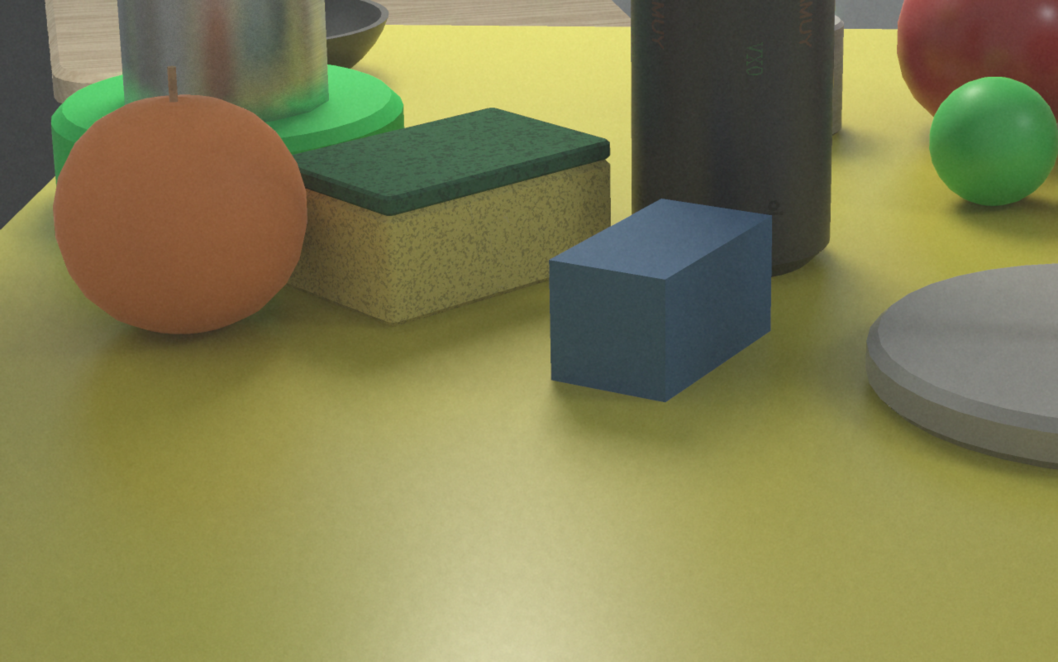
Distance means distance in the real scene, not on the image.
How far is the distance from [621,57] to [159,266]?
38.7cm

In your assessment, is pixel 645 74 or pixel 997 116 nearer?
pixel 645 74

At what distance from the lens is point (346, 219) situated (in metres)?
0.77

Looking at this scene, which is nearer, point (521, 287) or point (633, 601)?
point (633, 601)

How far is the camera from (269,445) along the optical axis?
683 mm

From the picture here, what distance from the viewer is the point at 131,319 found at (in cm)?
75.0

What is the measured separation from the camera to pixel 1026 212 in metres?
0.86

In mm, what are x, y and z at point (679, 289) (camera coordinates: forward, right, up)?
(704, 41, 11)

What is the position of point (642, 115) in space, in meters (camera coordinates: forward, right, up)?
(0.798, 0.035, 0.066)

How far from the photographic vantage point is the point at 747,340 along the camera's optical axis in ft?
2.45

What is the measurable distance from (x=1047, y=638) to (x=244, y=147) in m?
0.28

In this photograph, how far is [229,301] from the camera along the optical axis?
74.4 centimetres

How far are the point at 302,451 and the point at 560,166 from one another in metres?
0.16

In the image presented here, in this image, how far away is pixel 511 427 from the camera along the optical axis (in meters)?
0.69

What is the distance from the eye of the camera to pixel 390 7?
201.9 cm

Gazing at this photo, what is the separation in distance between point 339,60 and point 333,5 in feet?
0.22

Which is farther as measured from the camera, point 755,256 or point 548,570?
point 755,256

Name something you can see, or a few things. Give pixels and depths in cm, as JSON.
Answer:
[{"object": "ball", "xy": [993, 141], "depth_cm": 84.7}]
